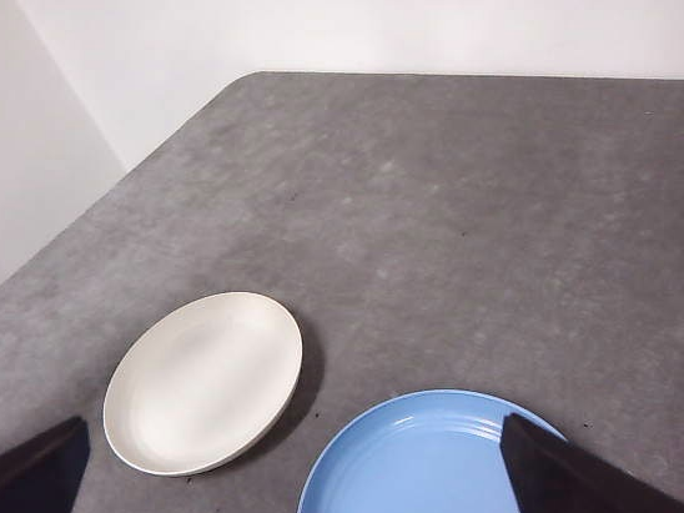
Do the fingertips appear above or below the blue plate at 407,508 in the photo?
above
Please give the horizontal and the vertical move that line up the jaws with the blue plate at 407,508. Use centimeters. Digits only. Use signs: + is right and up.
(7.9, -21.0)
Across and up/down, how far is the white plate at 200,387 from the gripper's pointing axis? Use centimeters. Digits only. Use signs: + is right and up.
(-9.1, -20.5)
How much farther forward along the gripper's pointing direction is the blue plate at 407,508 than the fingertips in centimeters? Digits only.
21.2
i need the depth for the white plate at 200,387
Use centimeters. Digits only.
54.2
